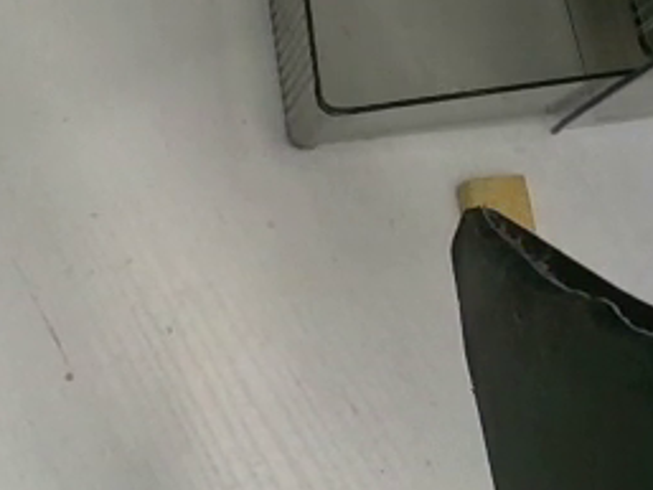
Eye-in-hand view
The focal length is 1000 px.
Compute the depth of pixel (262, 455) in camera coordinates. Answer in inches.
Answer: I'd say 12.9 in.
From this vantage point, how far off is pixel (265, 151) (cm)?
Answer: Around 34.7 cm.
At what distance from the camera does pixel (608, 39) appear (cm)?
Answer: About 39.0 cm.
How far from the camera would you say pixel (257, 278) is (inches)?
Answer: It's roughly 13.3 in from the lens.
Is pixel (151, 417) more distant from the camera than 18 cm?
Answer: yes
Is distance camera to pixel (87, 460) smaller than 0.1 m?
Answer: no
